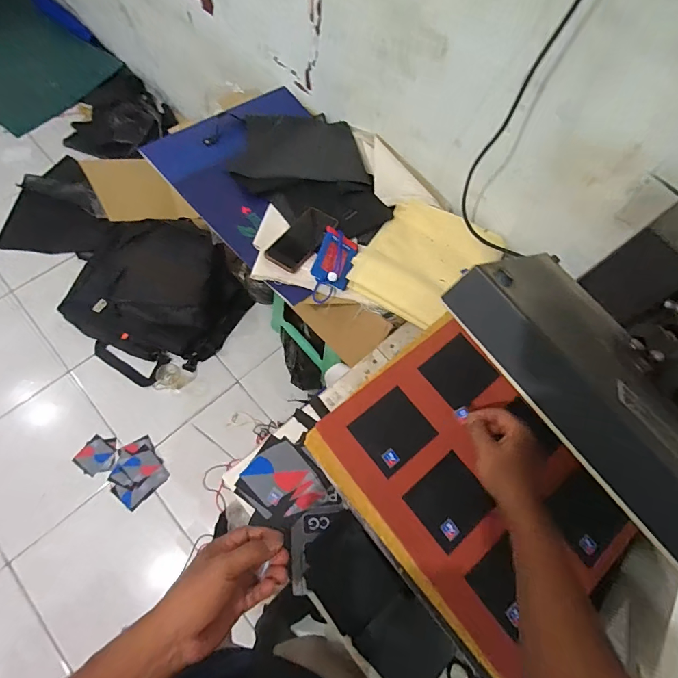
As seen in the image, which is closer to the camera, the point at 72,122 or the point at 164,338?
the point at 164,338

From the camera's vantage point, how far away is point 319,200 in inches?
34.29

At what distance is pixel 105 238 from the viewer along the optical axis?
57.03 inches

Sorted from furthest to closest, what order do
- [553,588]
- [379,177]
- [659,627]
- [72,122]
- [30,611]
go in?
[72,122], [30,611], [379,177], [659,627], [553,588]

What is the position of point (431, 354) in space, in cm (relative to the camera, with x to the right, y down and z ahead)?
(14.3, 2.4, 59.0)

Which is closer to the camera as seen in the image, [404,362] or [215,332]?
[404,362]

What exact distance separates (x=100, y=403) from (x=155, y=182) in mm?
842

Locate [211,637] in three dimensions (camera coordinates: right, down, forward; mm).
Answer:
(-117, 272, 348)

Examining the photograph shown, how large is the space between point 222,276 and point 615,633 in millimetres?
1289

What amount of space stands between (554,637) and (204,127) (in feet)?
3.478

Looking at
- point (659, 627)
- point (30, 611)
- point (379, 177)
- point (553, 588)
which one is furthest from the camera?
point (30, 611)

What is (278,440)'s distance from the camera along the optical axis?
66.2 centimetres

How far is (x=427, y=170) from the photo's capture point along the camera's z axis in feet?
2.828

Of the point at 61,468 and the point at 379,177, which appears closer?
the point at 379,177

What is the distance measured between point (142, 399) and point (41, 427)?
0.319 metres

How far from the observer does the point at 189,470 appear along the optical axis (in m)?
1.223

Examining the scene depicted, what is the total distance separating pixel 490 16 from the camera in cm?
59.1

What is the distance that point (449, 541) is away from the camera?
19.54 inches

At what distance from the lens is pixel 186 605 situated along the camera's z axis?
1.114ft

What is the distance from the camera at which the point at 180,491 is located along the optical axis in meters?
1.201

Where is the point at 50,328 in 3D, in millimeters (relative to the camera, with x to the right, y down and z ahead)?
(-998, -35, 1324)

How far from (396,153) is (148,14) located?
1.193m

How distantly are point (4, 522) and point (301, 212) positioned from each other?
1244 mm
